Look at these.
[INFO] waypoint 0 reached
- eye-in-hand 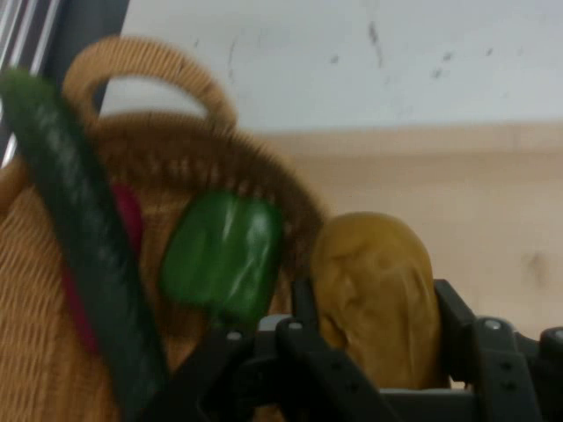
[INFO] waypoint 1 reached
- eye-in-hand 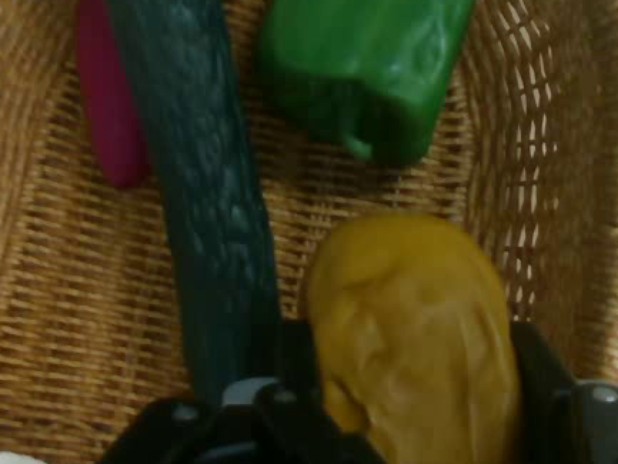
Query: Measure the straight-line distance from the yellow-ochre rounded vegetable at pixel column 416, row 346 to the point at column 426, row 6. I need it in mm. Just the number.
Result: 146
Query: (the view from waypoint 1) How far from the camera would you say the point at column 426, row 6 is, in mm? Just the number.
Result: 273
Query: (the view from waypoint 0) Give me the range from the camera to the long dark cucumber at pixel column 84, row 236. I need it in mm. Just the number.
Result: 293
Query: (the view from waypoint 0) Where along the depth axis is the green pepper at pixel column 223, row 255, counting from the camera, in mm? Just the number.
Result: 305
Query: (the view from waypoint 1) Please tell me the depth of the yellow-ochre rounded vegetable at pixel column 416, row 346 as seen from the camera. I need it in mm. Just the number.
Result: 162
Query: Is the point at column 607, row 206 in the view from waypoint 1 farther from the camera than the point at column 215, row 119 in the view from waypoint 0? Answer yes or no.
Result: No
